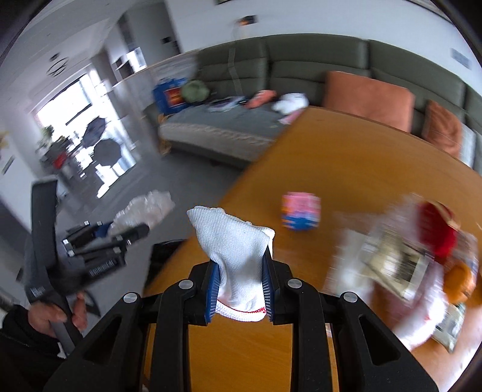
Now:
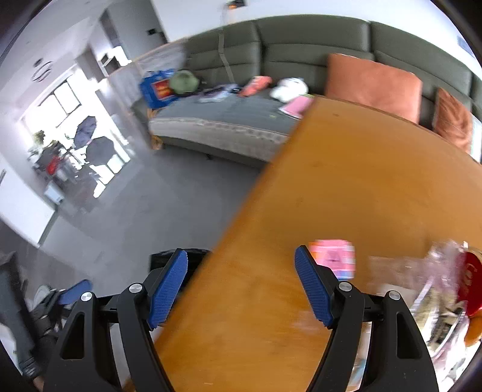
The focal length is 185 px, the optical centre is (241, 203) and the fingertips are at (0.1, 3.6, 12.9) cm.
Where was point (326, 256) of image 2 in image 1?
[295, 202]
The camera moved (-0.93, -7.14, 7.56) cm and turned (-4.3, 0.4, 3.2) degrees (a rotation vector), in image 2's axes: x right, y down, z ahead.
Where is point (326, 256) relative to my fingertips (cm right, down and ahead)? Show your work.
Match in image 1: (295, 202)
Lens distortion: large, but it mostly cancels out here
Corrected for the turn = (295, 202) rotated by (4.3, -0.4, -3.2) degrees = (293, 185)
Disparity in y = 185 − 256 = -71 px
Pixels from centre = 185 − 203 = -18 px
Depth = (focal length × move down − pixels from centre × move ahead) / disparity = (185 × (-7.14) − (-18) × 7.56) / (-71) = (-1320.9 − (-136.08)) / (-71) = -1184.82 / (-71) = 16.7 cm
Right of the camera ≈ 8.6 cm
Down from the camera ≈ 5.3 cm
From the fingertips = (right, down, depth) − fingertips = (8.6, 5.3, 16.7) − (0.1, 3.6, 12.9) = (8.5, 1.7, 3.8) cm
Would the fingertips close on that exact spot? no
